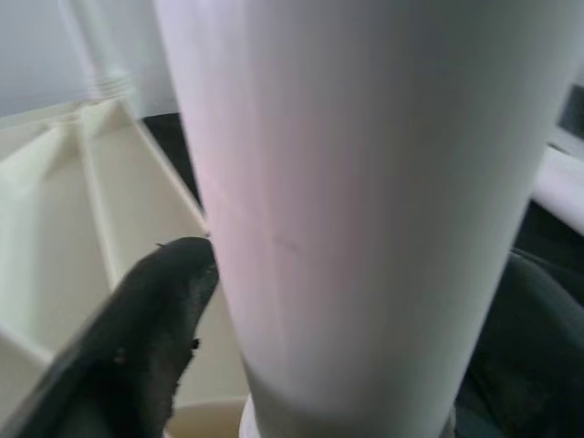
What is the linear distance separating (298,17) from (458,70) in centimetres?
1.7

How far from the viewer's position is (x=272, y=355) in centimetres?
5.7

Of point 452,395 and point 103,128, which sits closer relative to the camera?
point 452,395

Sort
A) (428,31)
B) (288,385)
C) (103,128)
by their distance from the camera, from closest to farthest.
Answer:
(428,31), (288,385), (103,128)

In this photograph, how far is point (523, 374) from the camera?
6.2 cm

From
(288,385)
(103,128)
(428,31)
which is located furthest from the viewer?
(103,128)

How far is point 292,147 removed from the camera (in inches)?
1.65

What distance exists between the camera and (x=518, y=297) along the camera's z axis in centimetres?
6.5

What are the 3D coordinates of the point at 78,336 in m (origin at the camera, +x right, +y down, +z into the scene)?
(-0.035, 0.020, 0.060)

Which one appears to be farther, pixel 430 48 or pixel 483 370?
pixel 483 370

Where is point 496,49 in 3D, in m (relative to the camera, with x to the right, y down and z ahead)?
(0.021, -0.016, 0.036)

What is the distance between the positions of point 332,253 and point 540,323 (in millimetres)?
42

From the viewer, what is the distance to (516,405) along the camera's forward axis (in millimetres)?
64

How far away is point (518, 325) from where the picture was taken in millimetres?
64

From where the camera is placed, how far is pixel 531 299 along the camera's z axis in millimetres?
64

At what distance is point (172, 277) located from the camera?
0.231 feet

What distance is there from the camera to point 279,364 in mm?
57

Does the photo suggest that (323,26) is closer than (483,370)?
Yes

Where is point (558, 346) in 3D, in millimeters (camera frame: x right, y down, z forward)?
(43, 22, 59)

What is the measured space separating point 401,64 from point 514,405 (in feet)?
0.207

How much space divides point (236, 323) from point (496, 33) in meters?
0.054
